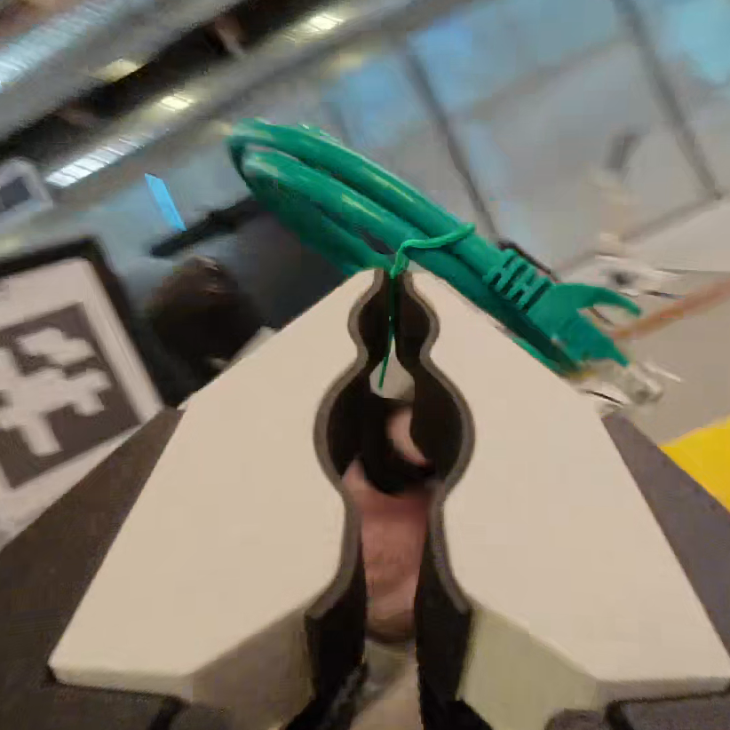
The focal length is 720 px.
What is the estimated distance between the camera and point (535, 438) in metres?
0.091

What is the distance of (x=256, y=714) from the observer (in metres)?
0.071

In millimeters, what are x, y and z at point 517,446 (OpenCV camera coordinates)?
(19, 10, 89)

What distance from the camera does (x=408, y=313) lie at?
12.2 cm

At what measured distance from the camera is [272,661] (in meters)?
0.069

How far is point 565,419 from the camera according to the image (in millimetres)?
94

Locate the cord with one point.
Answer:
[368, 205]

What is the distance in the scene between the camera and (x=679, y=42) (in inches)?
188.30

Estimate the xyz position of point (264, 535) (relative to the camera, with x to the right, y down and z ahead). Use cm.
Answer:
(-1.1, 1.8, 7.8)

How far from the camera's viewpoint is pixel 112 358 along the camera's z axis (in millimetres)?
787

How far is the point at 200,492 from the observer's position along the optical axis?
0.084m
